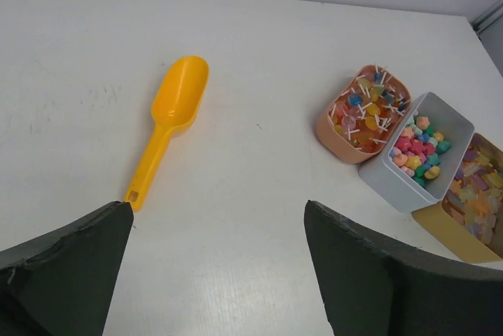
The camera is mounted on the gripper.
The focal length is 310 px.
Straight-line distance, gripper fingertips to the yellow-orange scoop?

Distance is 30 cm.

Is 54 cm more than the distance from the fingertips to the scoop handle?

yes

